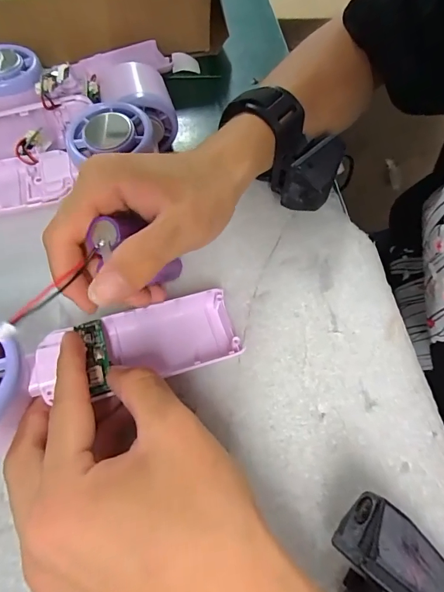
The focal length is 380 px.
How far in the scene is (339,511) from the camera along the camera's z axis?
20.6cm

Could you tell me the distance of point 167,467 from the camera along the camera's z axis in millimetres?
151

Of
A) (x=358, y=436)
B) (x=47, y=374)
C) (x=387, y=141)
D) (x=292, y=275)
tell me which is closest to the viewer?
(x=47, y=374)

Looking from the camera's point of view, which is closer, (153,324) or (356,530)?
(356,530)

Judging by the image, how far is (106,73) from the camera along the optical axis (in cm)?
32.7

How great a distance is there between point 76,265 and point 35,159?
0.13 meters

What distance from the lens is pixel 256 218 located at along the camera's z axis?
0.909 ft

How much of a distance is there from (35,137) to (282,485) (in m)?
0.27

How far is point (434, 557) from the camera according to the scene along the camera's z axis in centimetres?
17.4

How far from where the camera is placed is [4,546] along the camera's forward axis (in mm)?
196

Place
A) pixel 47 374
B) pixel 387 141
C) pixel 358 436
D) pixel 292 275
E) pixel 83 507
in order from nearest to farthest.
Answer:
pixel 83 507
pixel 47 374
pixel 358 436
pixel 292 275
pixel 387 141

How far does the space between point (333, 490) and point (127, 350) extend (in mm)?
129

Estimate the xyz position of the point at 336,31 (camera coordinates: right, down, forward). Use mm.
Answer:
(94, -219, 282)

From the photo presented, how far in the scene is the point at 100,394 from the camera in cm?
20.2

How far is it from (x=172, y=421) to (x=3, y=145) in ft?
0.87

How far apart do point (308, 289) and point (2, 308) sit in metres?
0.20

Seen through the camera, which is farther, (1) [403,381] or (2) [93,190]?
(1) [403,381]

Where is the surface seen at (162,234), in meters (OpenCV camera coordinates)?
(-0.028, -0.030, 0.172)

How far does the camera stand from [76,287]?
180 millimetres

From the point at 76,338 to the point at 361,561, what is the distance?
152 mm

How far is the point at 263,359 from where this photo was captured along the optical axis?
0.23m

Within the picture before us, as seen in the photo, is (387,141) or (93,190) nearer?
(93,190)

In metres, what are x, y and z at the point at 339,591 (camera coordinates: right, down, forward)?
(0.052, 0.128, 0.195)
